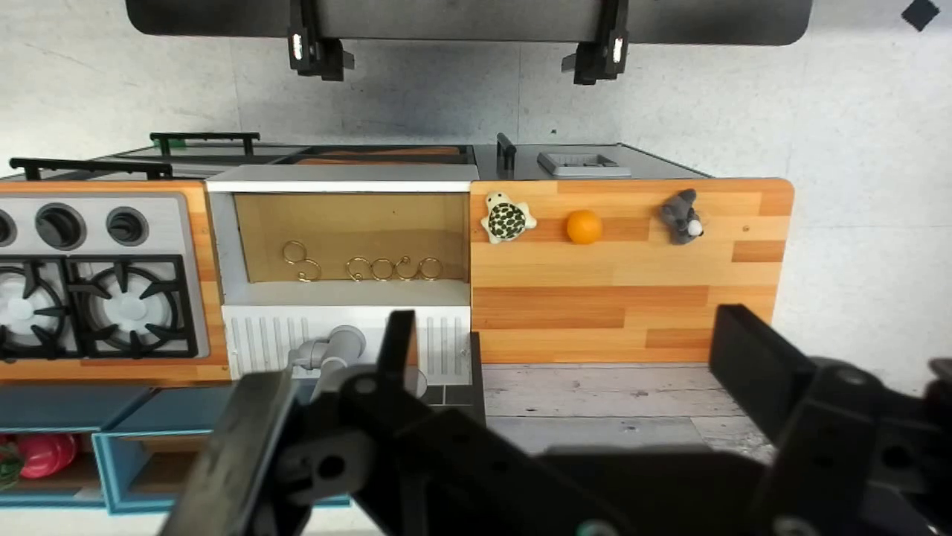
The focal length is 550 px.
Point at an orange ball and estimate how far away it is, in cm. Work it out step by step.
Pixel: (583, 226)
Edge pixels: (564, 227), (602, 227)
Apparent size = 602 - 564 = 38 px
Real size ≈ 4.6 cm
Distance from the camera = focal length * real size / apparent size = 550 * 4.6 / 38 = 66.6 cm
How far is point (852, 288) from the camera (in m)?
1.30
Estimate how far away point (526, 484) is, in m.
0.08
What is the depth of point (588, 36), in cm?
51.0
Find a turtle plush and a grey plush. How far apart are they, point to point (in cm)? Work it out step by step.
Turtle plush: at (507, 217), depth ≈ 67.2 cm
Grey plush: at (680, 217), depth ≈ 65.1 cm
Offset in the image plane ≈ 20.5 cm
Depth offset = 67.2 - 65.1 = 2.1 cm
Distance = sqrt(offset in the image plane^2 + depth offset^2) = sqrt(20.5^2 + 2.1^2) = 20.6 cm
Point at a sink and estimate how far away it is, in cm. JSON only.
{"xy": [349, 171], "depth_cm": 75.8}
